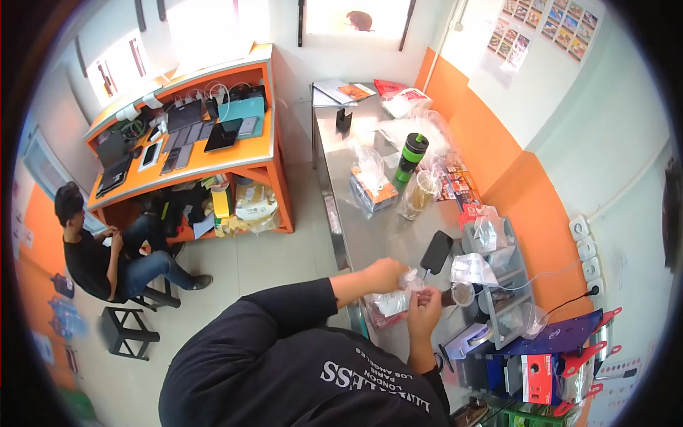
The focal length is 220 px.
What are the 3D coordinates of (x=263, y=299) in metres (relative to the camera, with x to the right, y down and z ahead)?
(-0.155, 0.155, 0.371)

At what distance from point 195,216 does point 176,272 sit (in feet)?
1.465

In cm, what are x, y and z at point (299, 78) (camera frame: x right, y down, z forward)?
(-30.1, -90.0, 119.2)

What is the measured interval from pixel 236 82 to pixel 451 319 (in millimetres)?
2038

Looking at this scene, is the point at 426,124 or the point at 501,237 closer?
the point at 501,237

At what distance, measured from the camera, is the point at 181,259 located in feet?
4.454

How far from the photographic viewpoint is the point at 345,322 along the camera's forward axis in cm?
132.3

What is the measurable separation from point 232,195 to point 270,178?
0.528 meters

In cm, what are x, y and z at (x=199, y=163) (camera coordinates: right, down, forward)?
(-70.3, -25.8, 85.5)

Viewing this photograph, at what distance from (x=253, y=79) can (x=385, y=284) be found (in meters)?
1.303

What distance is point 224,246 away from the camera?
1.502m

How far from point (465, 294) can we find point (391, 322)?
0.880ft

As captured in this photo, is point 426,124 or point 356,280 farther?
point 426,124

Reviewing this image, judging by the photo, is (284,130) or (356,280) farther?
(284,130)

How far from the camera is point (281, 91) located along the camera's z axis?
1237mm

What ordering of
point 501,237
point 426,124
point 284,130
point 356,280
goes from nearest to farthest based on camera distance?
point 356,280, point 501,237, point 426,124, point 284,130

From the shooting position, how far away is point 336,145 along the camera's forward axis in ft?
3.354

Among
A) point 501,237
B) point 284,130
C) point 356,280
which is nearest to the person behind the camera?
point 356,280

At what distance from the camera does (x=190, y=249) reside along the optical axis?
143.4 cm

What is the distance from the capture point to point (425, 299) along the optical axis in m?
0.491

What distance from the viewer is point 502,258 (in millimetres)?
689

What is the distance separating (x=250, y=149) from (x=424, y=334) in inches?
38.51

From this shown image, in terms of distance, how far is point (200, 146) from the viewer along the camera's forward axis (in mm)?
868
